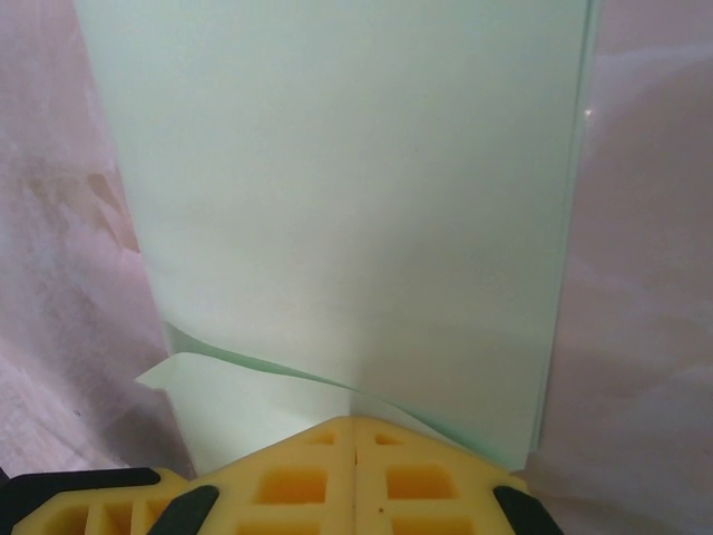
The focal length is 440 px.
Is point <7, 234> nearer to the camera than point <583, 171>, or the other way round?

point <583, 171>

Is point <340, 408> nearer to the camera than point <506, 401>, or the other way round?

point <506, 401>

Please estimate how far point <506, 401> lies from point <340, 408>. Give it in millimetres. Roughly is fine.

35mm

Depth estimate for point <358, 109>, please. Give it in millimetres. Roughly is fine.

67mm

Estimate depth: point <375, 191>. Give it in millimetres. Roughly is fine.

71mm

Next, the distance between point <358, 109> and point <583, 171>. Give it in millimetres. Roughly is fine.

33mm

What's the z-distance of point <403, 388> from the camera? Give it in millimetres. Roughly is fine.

82mm

